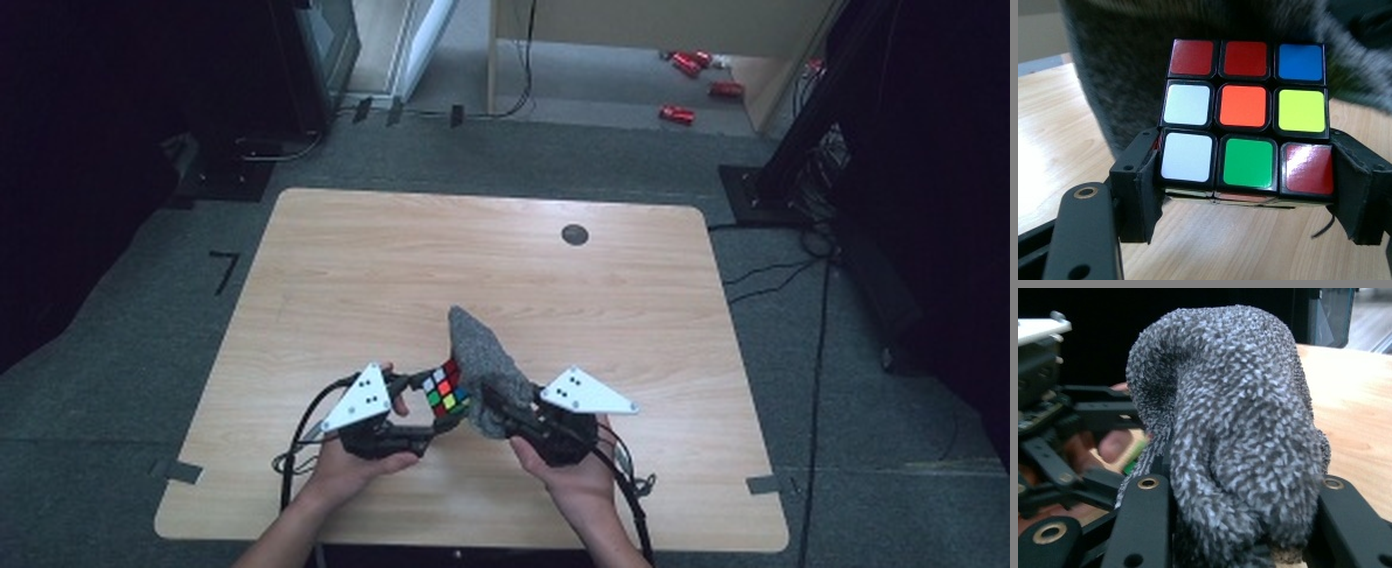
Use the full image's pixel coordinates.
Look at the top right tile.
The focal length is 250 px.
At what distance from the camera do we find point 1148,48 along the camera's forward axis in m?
0.124

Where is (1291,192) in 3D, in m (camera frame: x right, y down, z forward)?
(0.028, 0.017, 0.080)

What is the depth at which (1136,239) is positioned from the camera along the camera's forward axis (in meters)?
0.079

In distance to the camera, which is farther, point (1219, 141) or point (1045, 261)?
point (1219, 141)

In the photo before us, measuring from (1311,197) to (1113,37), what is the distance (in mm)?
108

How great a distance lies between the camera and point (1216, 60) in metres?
0.095

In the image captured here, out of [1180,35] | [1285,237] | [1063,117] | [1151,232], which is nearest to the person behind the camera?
[1151,232]

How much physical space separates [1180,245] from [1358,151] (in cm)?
14.3

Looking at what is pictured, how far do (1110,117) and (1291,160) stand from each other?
96 millimetres

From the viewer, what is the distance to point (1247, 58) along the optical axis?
9.3cm

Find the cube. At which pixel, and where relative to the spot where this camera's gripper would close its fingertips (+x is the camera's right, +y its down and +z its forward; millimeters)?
(1246, 117), offset (1, -15, -25)

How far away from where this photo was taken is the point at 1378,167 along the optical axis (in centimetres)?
6.8

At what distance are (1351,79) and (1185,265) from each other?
14.9cm

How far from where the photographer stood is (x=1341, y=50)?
10.4 centimetres

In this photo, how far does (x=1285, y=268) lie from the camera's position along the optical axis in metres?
0.169

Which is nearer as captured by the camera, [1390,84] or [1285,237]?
[1390,84]

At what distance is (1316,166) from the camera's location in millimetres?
83

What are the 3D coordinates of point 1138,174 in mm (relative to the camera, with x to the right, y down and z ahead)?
(-19, 10, 73)
